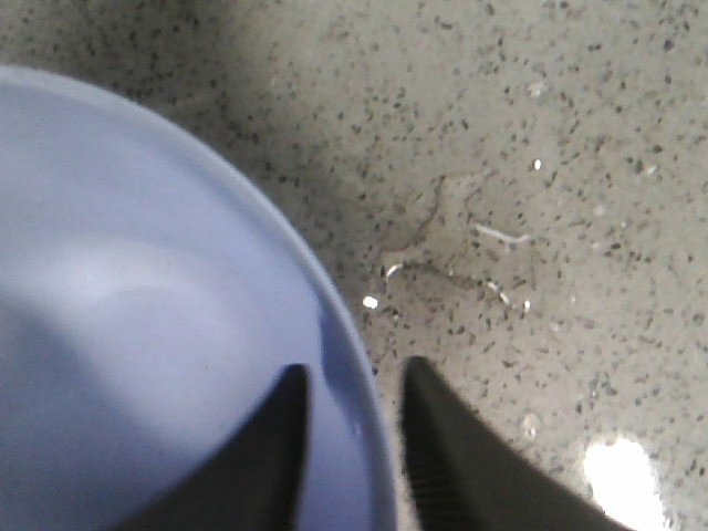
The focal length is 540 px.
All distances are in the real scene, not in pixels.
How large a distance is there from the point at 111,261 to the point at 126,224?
1.4 cm

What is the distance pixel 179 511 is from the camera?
0.065 metres

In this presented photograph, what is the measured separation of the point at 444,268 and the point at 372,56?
66 millimetres

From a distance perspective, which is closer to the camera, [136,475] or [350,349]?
[350,349]

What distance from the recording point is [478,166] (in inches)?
6.22

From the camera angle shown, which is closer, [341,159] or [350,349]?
[350,349]

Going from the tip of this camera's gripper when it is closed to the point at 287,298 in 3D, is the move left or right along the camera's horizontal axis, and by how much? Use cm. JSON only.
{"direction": "left", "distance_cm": 2.0}

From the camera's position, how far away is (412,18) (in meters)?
0.160

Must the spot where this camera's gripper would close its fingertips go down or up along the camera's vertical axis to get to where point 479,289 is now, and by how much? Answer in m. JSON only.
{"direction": "up", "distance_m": 0.021}

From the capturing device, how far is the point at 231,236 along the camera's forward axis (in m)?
0.154

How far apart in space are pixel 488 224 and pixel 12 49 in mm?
157

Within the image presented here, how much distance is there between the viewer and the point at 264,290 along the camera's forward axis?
15.4cm

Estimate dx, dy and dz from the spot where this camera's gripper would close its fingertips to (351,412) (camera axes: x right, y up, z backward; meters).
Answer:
(-0.002, -0.004, -0.005)

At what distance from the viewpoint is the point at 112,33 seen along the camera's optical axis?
168 millimetres

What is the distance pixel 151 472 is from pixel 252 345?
1.88 inches

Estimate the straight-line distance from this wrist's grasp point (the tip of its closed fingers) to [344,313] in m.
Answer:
0.022

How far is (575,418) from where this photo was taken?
0.515ft

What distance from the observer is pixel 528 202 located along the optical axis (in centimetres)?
15.7

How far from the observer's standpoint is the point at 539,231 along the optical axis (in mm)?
156

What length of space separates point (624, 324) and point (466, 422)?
0.090 m

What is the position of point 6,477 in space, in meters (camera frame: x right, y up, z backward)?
(-0.102, -0.064, -0.157)

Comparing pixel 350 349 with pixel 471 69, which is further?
pixel 471 69

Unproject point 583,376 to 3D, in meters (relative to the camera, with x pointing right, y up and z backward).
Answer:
(0.065, -0.035, -0.156)

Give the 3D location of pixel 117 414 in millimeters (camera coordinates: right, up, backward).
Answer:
(-72, -48, -162)

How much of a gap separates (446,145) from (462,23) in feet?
0.116
